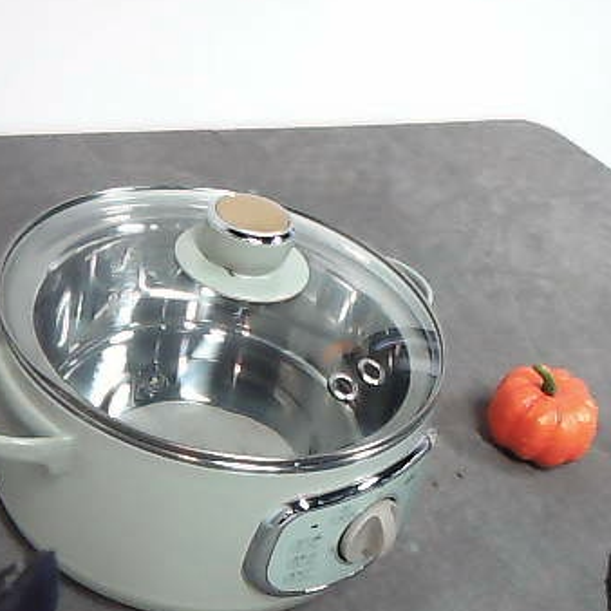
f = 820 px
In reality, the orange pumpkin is 3.1 inches wide.
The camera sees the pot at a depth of 22.1 inches.
